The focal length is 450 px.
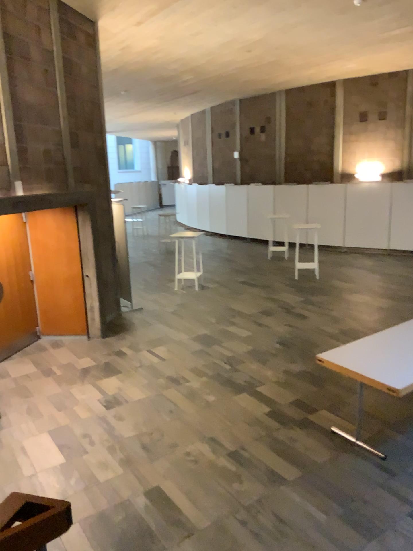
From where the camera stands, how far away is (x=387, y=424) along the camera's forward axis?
4348 mm

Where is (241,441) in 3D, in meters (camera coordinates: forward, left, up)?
(4.18, -0.32, -1.58)

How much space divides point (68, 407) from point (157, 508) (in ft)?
6.16

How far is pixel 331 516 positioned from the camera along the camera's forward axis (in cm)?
325

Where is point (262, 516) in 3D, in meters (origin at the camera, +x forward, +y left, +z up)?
(3.27, -0.41, -1.78)

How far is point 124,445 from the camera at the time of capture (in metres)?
4.18

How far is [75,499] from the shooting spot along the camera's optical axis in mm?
3510

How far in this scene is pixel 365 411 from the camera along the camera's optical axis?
4.58 meters

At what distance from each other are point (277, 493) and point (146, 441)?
1.33 metres

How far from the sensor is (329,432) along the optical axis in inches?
167

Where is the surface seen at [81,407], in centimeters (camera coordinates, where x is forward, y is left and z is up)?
(486, 132, -147)

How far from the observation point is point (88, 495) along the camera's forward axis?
356 cm

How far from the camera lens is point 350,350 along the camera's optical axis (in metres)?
4.32

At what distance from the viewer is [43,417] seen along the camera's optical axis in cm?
470
